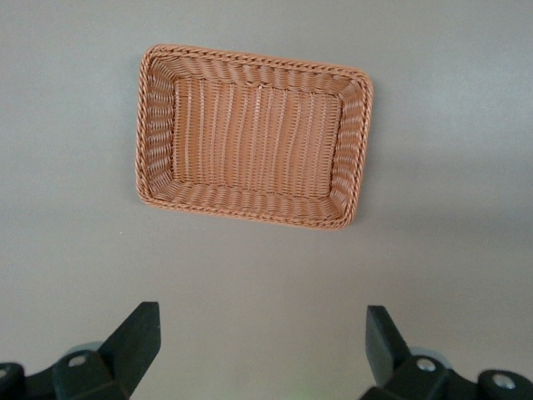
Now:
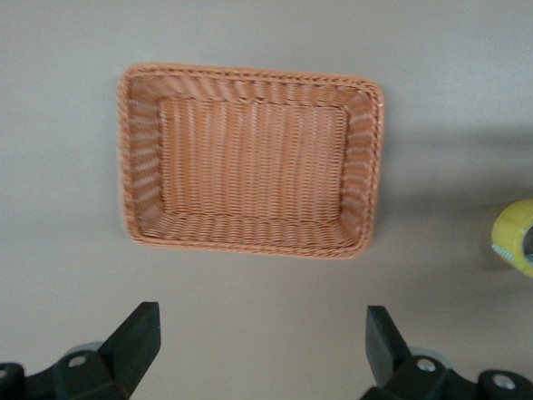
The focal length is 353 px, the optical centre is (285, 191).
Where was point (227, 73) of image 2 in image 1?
[236, 57]
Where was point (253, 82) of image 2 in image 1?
[259, 67]
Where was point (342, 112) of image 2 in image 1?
[336, 99]
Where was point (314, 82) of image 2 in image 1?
[313, 69]
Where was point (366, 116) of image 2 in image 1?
[357, 104]
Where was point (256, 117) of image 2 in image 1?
[259, 100]
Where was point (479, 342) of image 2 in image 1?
[449, 318]
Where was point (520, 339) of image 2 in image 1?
[487, 318]
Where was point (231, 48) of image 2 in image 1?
[242, 37]
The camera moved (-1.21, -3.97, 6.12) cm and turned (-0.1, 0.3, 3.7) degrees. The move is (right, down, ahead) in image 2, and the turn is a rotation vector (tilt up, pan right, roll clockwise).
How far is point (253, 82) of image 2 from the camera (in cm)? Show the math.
Match in image 1: (259, 67)
Lens distortion: small
Corrected for the turn = (259, 67) rotated by (0.1, -0.3, -3.7) degrees = (249, 68)
Parallax in y = 68 - 82 = -14 px
Pixels from centre = 68 - 191 = -123 px
Depth = (focal length · move down - pixels from centre · move ahead) / parallax = (353 · (-3.97) - (-123) · 6.12) / (-14) = (-1401.41 - (-752.76)) / (-14) = -648.65 / (-14) = 46.3 cm
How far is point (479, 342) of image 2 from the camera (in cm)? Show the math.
Match in image 1: (449, 318)
Lens distortion: small
Corrected for the turn = (449, 318) rotated by (0.1, -0.3, -3.7) degrees = (454, 306)
Parallax in y = 306 - 342 = -36 px
Pixels from centre = 306 - 191 = 115 px
Depth = (focal length · move down - pixels from centre · move ahead) / parallax = (353 · (-3.97) - 115 · 6.12) / (-36) = (-1401.41 - 703.8) / (-36) = -2105.21 / (-36) = 58.5 cm
